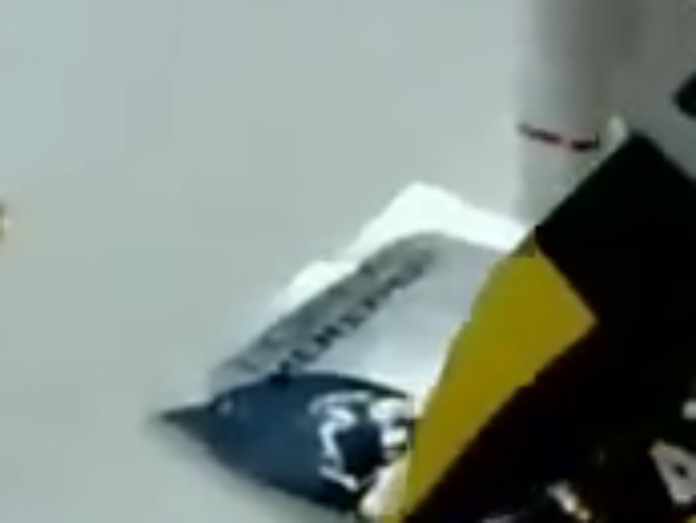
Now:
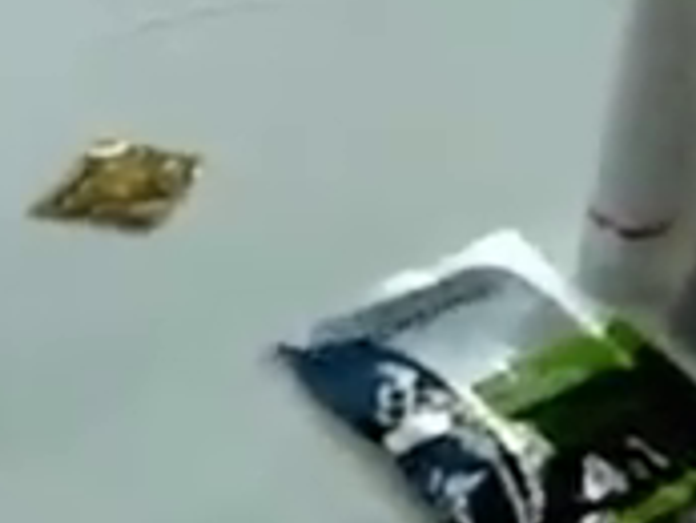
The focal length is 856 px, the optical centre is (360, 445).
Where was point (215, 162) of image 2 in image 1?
[16, 208]
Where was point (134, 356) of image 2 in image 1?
out of view
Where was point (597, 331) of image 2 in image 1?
hidden
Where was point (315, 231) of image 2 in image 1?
[170, 251]
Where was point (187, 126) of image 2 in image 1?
out of view
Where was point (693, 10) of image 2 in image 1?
out of view
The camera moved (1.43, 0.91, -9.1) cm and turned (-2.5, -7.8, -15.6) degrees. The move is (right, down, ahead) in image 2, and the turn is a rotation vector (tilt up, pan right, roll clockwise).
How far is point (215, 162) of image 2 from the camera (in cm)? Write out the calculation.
Match in image 1: (16, 208)
Lens distortion: too large to triangulate
Depth by eye ~ 38.2 cm
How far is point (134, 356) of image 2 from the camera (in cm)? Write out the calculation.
Match in image 1: out of view, so can't triangulate
Depth by eye ~ 29.0 cm
